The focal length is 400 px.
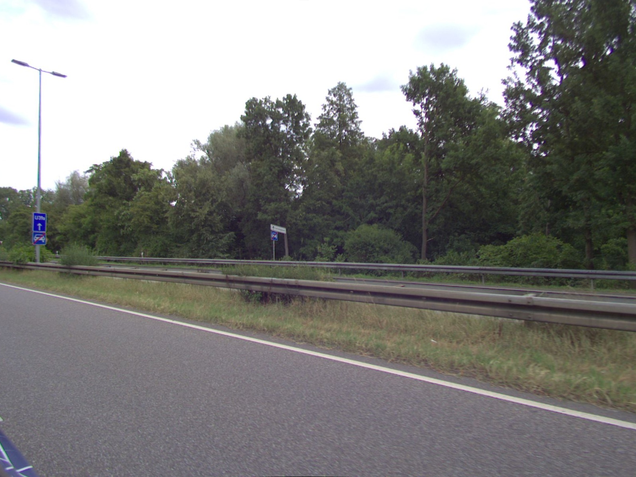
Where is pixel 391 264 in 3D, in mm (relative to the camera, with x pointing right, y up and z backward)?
(4519, -1517, -24445)

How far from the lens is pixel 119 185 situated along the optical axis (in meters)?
52.7

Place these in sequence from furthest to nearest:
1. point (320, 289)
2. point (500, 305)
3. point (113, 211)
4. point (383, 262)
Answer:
point (113, 211) → point (383, 262) → point (320, 289) → point (500, 305)

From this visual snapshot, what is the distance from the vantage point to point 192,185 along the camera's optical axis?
118 ft

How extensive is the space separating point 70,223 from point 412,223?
55179mm

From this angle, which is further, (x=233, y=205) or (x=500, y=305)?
(x=233, y=205)

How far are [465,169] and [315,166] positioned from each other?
53.6ft

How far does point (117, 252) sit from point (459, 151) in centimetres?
4486

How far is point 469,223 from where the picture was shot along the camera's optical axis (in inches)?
1435

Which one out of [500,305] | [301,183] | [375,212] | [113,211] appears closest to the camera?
[500,305]

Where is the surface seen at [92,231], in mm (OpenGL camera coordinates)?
(-34789, 1021, -60222)

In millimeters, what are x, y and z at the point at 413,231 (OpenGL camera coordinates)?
(9260, 671, -38958)

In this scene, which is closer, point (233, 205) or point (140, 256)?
point (233, 205)

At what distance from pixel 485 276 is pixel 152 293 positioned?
16.2 meters

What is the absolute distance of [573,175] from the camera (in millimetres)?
15356

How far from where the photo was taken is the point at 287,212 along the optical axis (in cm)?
3451

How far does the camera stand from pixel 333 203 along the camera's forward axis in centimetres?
4277

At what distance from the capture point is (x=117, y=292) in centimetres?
1079

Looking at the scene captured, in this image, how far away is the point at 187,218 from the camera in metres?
36.8

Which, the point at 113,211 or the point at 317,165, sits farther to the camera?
the point at 113,211

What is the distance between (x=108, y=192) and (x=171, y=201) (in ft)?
68.5

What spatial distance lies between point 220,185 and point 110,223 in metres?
20.4

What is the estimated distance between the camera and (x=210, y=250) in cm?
3785
